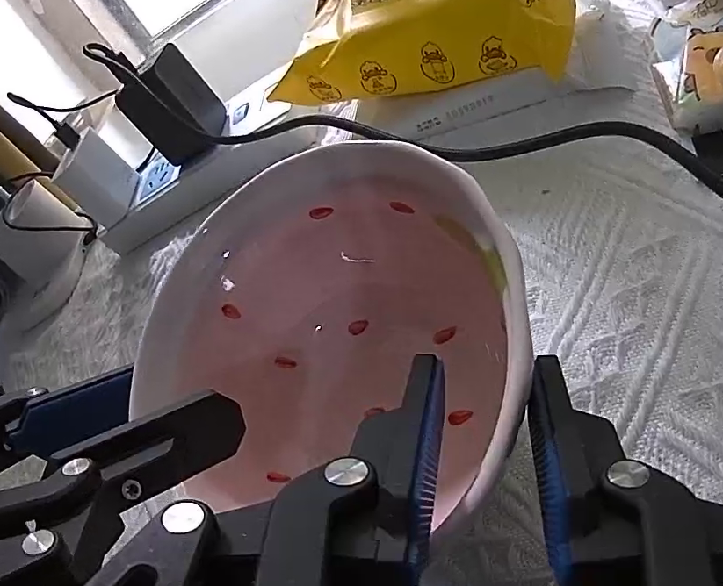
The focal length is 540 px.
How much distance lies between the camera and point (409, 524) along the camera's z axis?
75mm

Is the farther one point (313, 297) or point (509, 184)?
point (509, 184)

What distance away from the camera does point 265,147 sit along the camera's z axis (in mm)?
308

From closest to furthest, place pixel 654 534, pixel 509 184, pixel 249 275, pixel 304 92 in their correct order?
pixel 654 534 < pixel 249 275 < pixel 509 184 < pixel 304 92

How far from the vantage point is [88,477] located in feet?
0.326

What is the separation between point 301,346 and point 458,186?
3.20 inches

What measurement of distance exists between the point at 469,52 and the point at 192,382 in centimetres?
16.3

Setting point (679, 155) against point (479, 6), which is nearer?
point (679, 155)

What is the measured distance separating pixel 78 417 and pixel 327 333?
0.282ft

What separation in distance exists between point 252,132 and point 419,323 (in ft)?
0.641

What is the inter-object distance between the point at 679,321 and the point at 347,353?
0.340 feet

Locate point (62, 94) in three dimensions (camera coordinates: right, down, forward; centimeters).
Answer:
(-112.8, -65.8, 166.4)

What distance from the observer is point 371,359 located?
0.562ft

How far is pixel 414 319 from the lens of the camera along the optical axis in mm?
163

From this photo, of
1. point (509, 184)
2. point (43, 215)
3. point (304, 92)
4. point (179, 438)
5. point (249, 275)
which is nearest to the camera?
point (179, 438)

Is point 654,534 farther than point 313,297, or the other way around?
point 313,297

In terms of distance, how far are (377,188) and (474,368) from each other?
0.057m

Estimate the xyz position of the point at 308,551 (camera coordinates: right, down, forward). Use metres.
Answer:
(-0.009, 0.035, 0.068)

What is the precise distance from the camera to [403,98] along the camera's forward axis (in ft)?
0.790

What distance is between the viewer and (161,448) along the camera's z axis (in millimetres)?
120

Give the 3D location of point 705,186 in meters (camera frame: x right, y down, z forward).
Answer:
(0.114, -0.034, 0.152)

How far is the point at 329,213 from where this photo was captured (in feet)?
0.534

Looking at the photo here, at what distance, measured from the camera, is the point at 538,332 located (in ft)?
0.544
